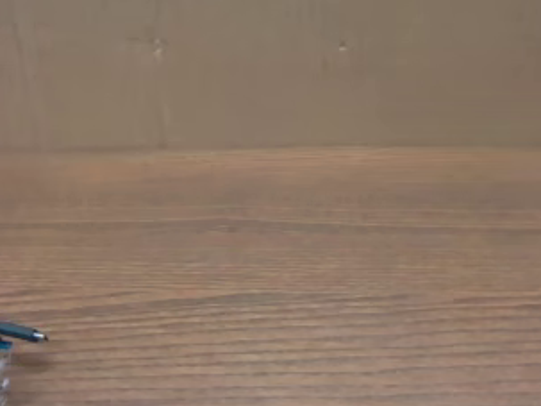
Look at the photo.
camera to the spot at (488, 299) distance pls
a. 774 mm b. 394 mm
b.

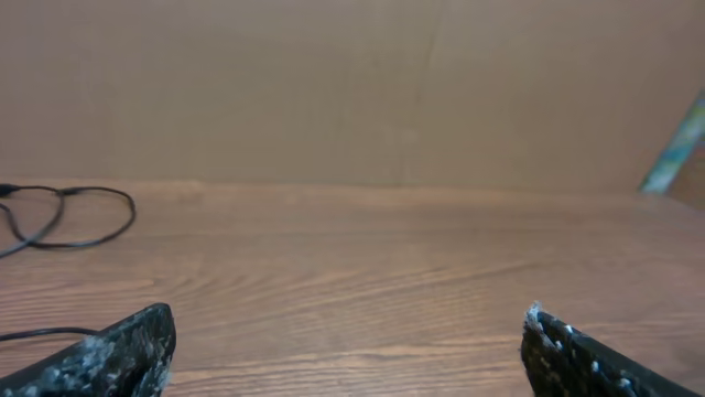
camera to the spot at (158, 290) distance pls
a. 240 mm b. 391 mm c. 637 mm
b.

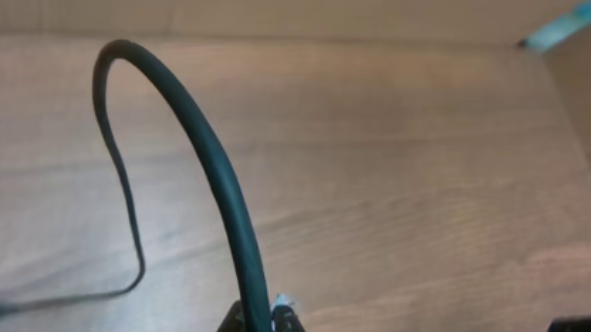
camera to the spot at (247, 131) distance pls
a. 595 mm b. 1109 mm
a.

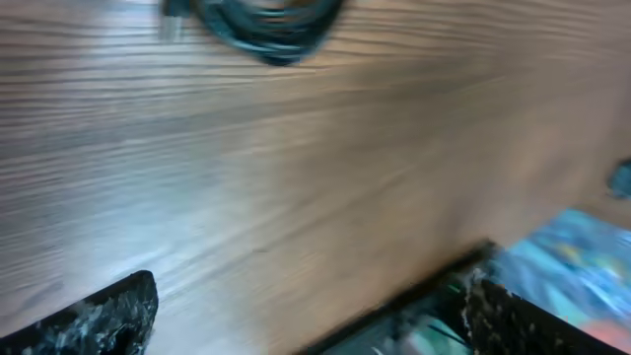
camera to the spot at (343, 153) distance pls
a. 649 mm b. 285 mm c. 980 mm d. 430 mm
b.

